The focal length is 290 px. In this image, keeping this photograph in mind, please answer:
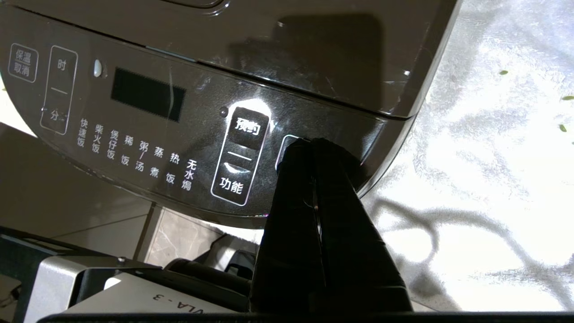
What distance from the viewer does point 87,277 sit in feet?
1.15

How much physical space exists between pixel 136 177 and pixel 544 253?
368 mm

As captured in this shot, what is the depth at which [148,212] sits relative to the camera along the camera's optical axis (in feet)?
3.87

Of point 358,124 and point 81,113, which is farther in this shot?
point 81,113

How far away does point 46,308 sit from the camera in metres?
0.35

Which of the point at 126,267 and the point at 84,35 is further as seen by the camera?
the point at 126,267

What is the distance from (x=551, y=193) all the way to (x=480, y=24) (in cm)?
17.9

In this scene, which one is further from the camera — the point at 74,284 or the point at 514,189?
the point at 74,284

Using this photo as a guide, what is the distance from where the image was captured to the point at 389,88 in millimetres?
136

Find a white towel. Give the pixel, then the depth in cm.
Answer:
(484, 170), 28.6 cm

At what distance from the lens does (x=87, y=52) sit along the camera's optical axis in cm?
17.7

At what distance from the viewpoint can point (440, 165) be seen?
29.5cm

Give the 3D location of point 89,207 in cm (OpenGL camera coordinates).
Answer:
(-61.4, -13.7, -89.2)

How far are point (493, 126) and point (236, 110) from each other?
0.27 meters

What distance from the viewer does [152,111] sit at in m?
0.17

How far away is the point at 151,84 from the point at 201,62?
34 mm

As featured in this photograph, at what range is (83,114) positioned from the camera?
7.12 inches

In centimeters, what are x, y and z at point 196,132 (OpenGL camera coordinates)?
(-5.1, 1.8, -16.3)
